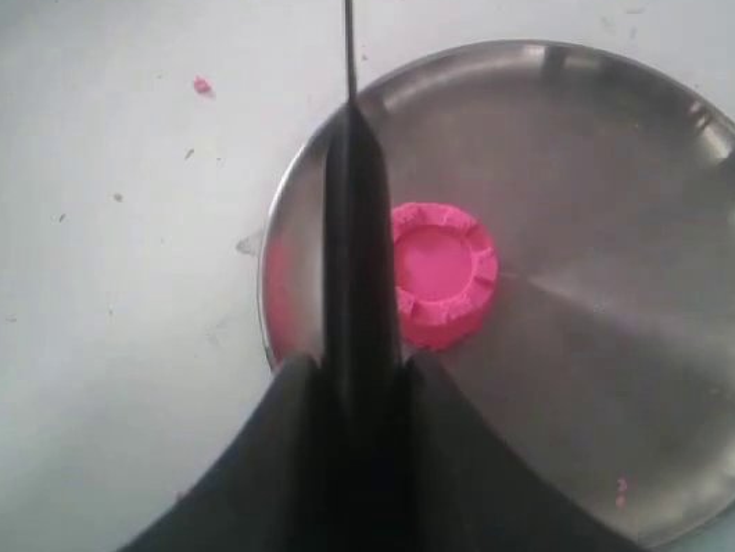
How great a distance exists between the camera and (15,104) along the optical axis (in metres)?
0.42

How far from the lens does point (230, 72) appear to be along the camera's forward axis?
16.66 inches

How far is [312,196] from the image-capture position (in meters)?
0.38

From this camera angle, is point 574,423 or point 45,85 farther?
point 45,85

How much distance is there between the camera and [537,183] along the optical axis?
1.238 feet

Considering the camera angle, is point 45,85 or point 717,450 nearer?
point 717,450

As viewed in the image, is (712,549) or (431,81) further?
(431,81)

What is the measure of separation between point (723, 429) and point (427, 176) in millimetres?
189

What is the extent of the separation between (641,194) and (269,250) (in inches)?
7.91

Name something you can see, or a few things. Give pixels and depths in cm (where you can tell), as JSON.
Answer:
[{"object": "plate", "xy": [627, 305], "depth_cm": 35.1}, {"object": "dough", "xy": [440, 273], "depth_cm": 33.6}, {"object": "knife", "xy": [357, 236]}]

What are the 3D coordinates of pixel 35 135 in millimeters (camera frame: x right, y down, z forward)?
(-202, -86, 412)

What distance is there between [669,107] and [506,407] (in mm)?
195

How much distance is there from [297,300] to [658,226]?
0.19 m

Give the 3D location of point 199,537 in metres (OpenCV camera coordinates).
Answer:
(-0.018, 0.028, 0.073)

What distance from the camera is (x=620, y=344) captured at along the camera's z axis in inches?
13.53

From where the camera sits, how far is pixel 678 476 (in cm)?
31.8

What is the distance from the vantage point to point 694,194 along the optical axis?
1.212 feet

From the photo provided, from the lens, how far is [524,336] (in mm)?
346
